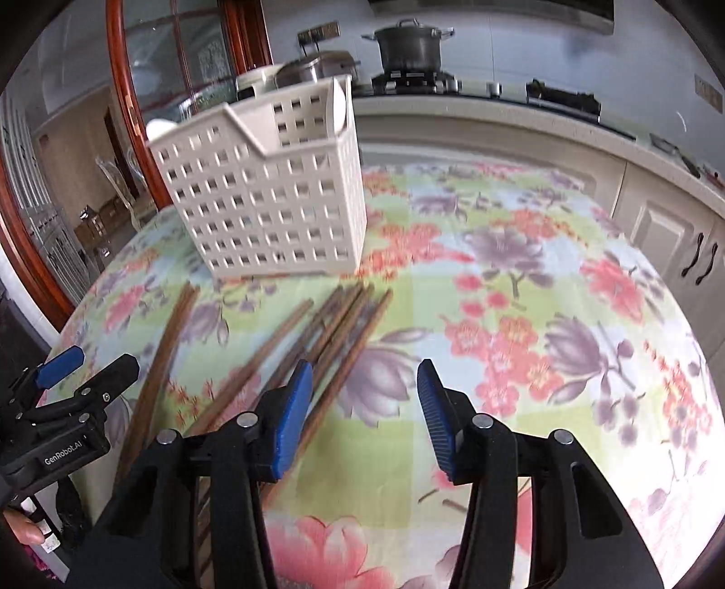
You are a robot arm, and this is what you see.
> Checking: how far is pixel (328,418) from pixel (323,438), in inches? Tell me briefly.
My estimate is 0.5 in.
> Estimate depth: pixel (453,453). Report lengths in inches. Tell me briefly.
2.7 in.
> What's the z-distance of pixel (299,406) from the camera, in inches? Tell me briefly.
Pixel (299,406) sits about 3.7 in away.
